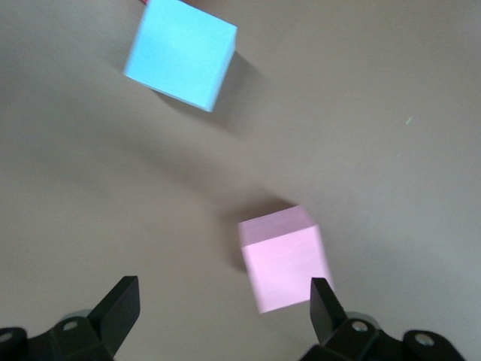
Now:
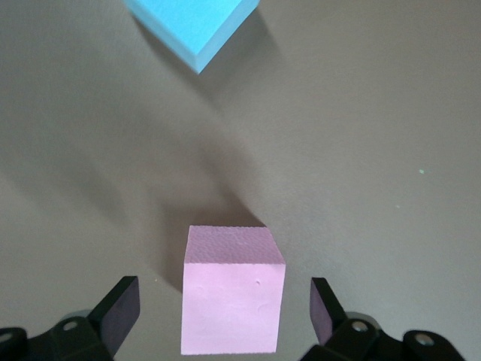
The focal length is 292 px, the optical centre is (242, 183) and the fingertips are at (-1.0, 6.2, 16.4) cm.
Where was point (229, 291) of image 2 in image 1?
[281, 257]
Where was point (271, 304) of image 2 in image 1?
[315, 258]
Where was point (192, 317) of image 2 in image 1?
[260, 283]
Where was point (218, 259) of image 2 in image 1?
[265, 237]
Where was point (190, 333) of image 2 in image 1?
[263, 296]
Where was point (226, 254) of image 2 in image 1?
[271, 233]
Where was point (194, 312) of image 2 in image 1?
[260, 280]
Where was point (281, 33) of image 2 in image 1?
[259, 61]
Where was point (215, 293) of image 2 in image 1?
[271, 262]
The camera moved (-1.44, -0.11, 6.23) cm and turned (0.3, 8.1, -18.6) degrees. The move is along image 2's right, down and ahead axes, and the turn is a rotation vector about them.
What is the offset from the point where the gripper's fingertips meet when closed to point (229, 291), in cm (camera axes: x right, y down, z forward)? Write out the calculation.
Match in image 1: (281, 257)
Lens distortion: small
Without the rotation = (281, 257) rotated by (-0.3, -8.1, 18.6) degrees = (214, 260)
Parallax in y = 260 - 291 = -31 px
Pixels from centre = 260 - 183 = 77 px
Depth = (focal length × move down - pixels from centre × move ahead) / parallax = (292 × (-0.11) - 77 × 6.23) / (-31) = (-32.12 - 479.71) / (-31) = -511.83 / (-31) = 16.5 cm
Right of the camera = (x - centre x) × depth / focal length = (229 - 242) × 16.5 / 292 = -0.7 cm
Down from the camera = (y - centre y) × depth / focal length = (291 - 183) × 16.5 / 292 = 6.1 cm
From the fingertips = (right, down, depth) - fingertips = (-0.7, 6.1, 16.5) - (-1.0, 6.2, 16.4) = (0.3, -0.1, 0.1) cm
Would the fingertips close on that exact spot? yes
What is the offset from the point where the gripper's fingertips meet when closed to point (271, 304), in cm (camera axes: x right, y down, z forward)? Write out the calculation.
Match in image 1: (315, 258)
Lens distortion: small
Without the rotation = (315, 258) rotated by (-0.3, -8.1, 18.6) degrees = (246, 271)
Parallax in y = 271 - 304 = -33 px
Pixels from centre = 271 - 183 = 88 px
Depth = (focal length × move down - pixels from centre × move ahead) / parallax = (292 × (-0.11) - 88 × 6.23) / (-33) = (-32.12 - 548.24) / (-33) = -580.36 / (-33) = 17.6 cm
Right of the camera = (x - centre x) × depth / focal length = (271 - 242) × 17.6 / 292 = 1.7 cm
Down from the camera = (y - centre y) × depth / focal length = (304 - 183) × 17.6 / 292 = 7.3 cm
From the fingertips = (right, down, depth) - fingertips = (1.7, 7.3, 17.6) - (-1.0, 6.2, 16.4) = (2.7, 1.1, 1.2) cm
Would the fingertips close on that exact spot? maybe
